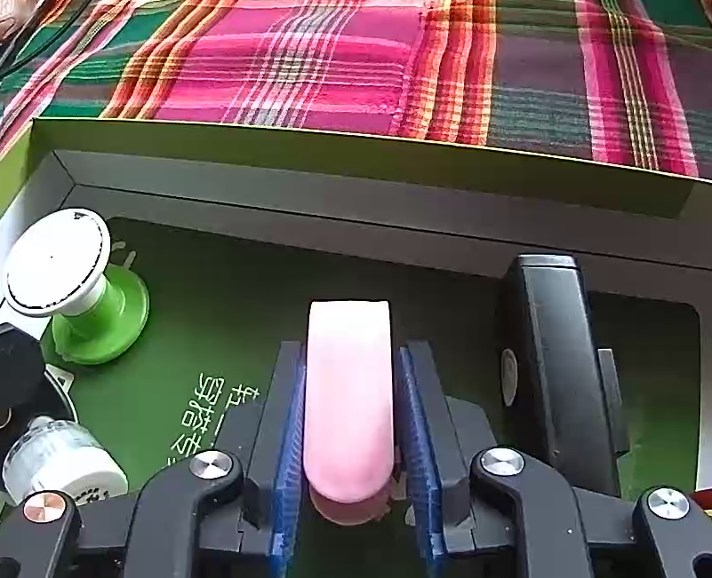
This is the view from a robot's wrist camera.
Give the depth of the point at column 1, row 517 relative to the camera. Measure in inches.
4.8 inches

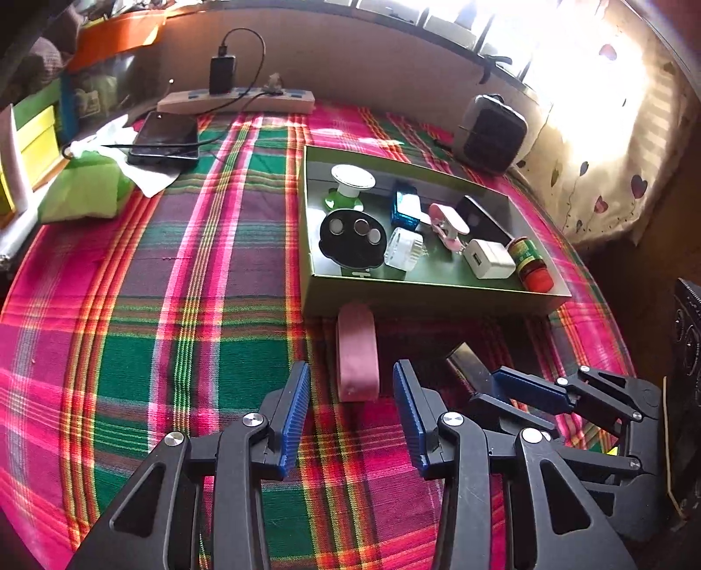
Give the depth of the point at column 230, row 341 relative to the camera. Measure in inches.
5.3 inches

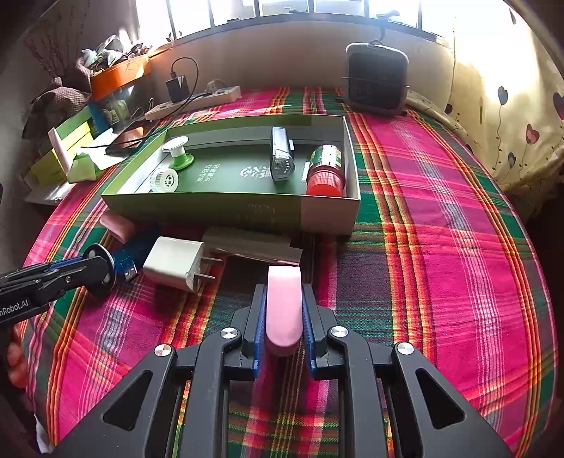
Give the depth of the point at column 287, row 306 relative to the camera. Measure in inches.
4.1 inches

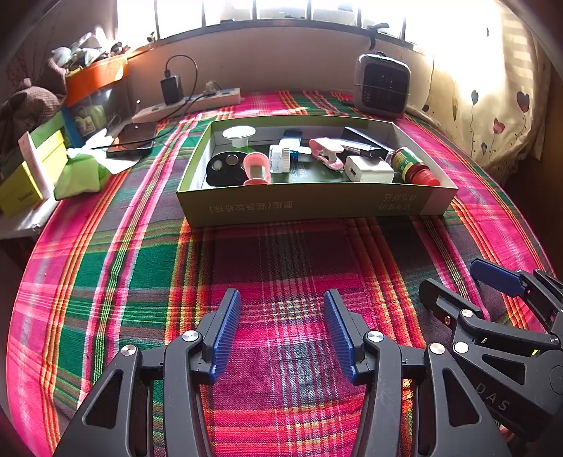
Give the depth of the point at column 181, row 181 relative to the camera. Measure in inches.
5.6 inches

